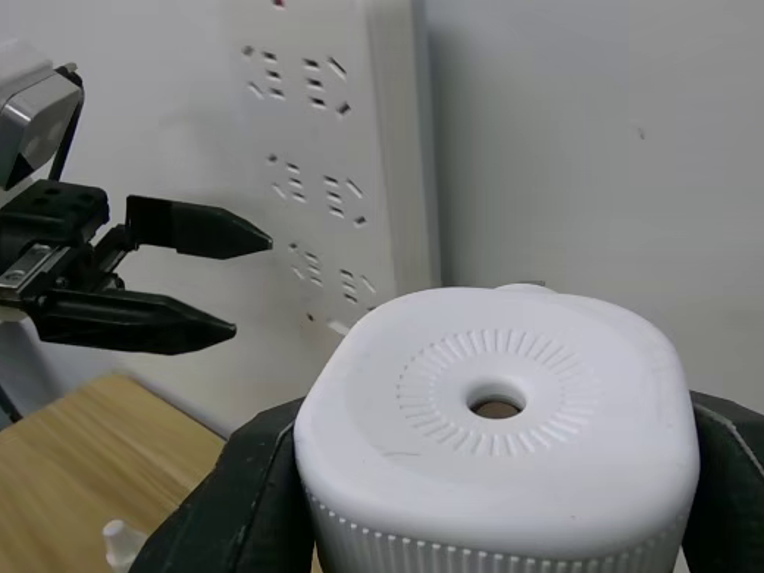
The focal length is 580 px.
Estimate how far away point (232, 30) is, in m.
0.206
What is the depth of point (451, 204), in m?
0.212
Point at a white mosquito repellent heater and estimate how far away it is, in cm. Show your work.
Position in the image: (497, 453)
Edges: (295, 439), (680, 535)
Size in pixels = sqrt((680 - 295)^2 + (535 - 439)^2) = 397 px
Physical size ≈ 5.1 cm
Distance from the camera = focal length * physical size / size in pixels = 580 * 5.1 / 397 = 7.5 cm
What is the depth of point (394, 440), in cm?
7.7
